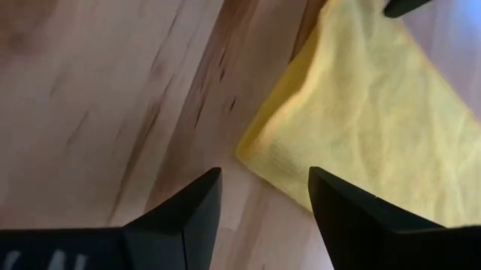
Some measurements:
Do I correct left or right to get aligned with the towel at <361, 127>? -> Right.
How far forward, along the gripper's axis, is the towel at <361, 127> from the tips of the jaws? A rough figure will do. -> Approx. 0.05 m.
